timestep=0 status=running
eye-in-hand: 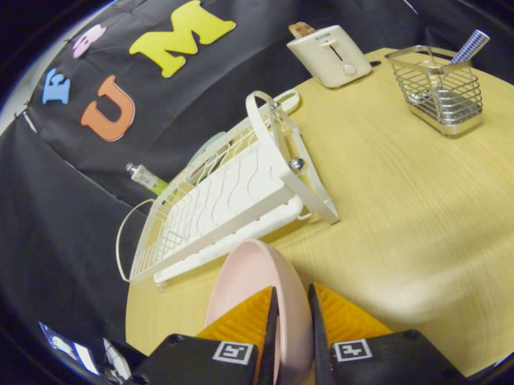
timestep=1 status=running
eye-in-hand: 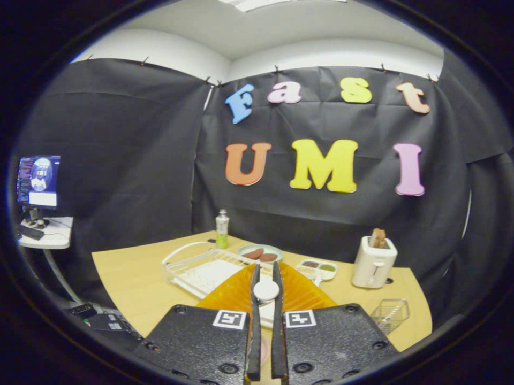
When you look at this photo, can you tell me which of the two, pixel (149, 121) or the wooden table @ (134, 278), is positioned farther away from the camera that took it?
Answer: pixel (149, 121)
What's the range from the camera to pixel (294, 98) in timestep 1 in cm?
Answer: 90.2
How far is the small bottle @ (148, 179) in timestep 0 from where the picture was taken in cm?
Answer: 62.9
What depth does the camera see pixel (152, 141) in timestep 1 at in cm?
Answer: 84.7
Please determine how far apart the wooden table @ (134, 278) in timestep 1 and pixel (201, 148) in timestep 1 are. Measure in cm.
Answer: 103.6
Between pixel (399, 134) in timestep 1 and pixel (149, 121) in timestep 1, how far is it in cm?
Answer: 141.8
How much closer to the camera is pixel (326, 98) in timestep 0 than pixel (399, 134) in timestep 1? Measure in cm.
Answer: 20.3
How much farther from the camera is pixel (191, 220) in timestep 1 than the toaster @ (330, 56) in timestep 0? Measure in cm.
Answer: 86.9
